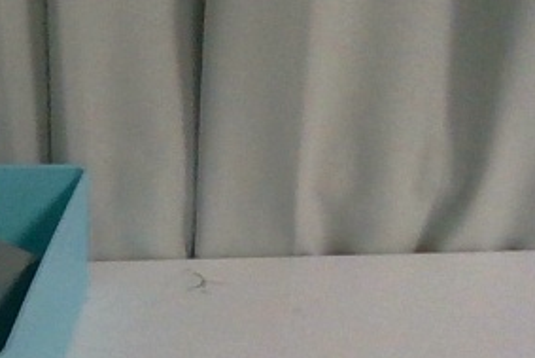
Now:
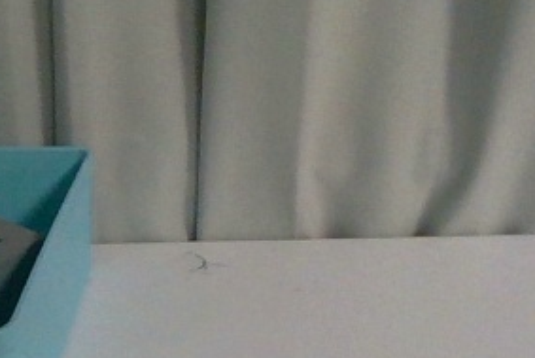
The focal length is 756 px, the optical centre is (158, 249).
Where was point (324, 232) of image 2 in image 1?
[324, 248]
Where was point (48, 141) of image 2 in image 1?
[44, 156]
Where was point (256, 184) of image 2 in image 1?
[255, 200]
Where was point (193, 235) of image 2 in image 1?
[192, 252]
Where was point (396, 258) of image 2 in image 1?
[397, 275]
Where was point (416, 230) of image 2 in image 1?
[418, 246]
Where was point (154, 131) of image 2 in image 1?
[151, 147]
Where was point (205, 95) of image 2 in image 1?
[203, 111]
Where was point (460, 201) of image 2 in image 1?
[462, 217]
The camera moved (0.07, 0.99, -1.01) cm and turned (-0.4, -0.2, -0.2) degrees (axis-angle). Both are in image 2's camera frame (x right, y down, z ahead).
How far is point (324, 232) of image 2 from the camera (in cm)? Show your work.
Same point in image 1: (324, 248)
Lens distortion: small
Without the rotation = (324, 248) rotated by (0.4, 0.2, 0.2) degrees = (327, 243)
Parallax in y = 243 - 232 = 11 px
Pixels from centre = 243 - 249 = -6 px
Depth = (focal length × move down - pixels from centre × move ahead) / parallax = (756 × 0.99 - (-6) × (-1.01)) / 11 = (748.44 - 6.06) / 11 = 742.38 / 11 = 67.5 cm
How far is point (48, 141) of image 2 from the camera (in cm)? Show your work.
Same point in image 1: (44, 156)
Lens distortion: small
Without the rotation = (44, 156) rotated by (0.4, 0.2, 0.2) degrees = (47, 150)
Parallax in y = 150 - 141 = 9 px, too small to triangulate
Depth ≈ 61.6 cm
